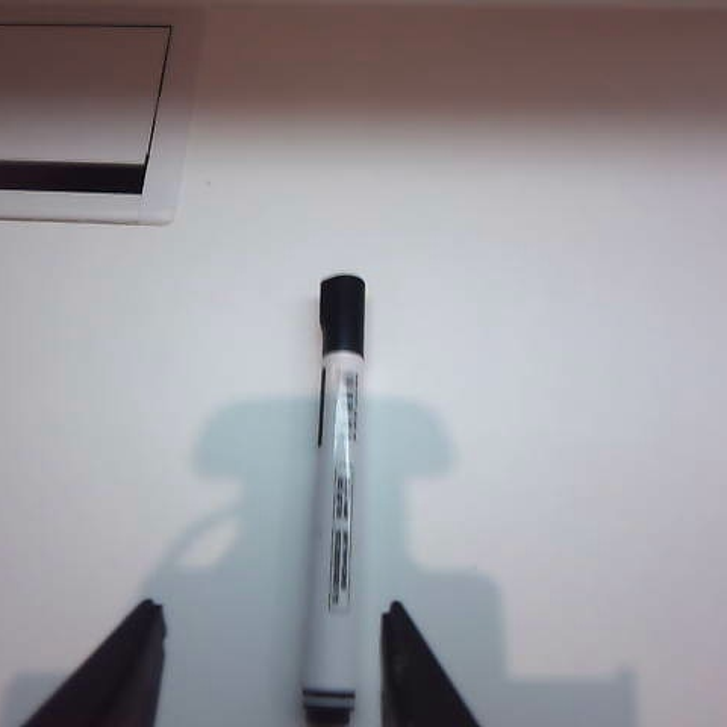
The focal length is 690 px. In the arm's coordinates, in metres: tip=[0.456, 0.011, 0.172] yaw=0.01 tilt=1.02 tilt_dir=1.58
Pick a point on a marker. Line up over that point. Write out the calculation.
Marker: at (329, 639)
Going straight down, the gripper lands at: (310, 673)
Offset right in the picture ~ 0.005 m
Offset up in the picture ~ 0.009 m
Picture right, in the arm's axes = (cos(yaw), sin(yaw)) = (cos(0.01), sin(0.01)) = (1.000, 0.010)
Picture up, in the arm's axes = (-sin(yaw), cos(yaw)) = (-0.010, 1.000)
Move = offset right * picture right + offset up * picture up = 0.005 * (1.000, 0.010) + 0.009 * (-0.010, 1.000) = (0.005, 0.009) m
Target = tip + move = (0.456, 0.011) + (0.005, 0.009) = (0.461, 0.020) m
Distance to move = sqrt(0.005**2 + 0.009**2) = 0.010 m
Lined up before moving (within 0.02 m)? 0.010 < 0.02, so yes
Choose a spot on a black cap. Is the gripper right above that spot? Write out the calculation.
Black cap: at (343, 291)
Going straight down, the gripper lands at: (310, 673)
Offset right in the picture ~ 0.006 m
Offset up in the picture ~ 0.127 m
Picture right, in the arm's axes = (cos(yaw), sin(yaw)) = (cos(0.01), sin(0.01)) = (1.000, 0.010)
Picture up, in the arm's axes = (-sin(yaw), cos(yaw)) = (-0.010, 1.000)
Move = offset right * picture right + offset up * picture up = 0.006 * (1.000, 0.010) + 0.127 * (-0.010, 1.000) = (0.005, 0.127) m
Target = tip + move = (0.456, 0.011) + (0.005, 0.127) = (0.461, 0.138) m
Distance to move = sqrt(0.005**2 + 0.127**2) = 0.127 m
Lined up (within 0.02 m)? 0.127 >= 0.02, so no
